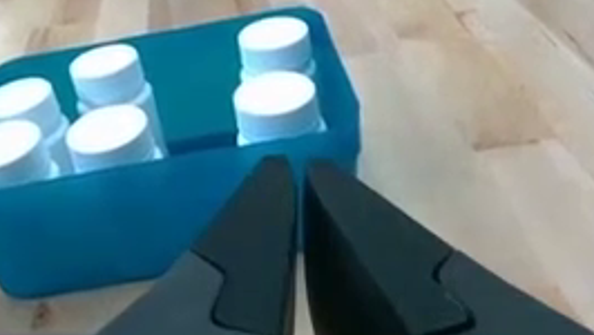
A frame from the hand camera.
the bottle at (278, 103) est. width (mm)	34
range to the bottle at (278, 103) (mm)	307
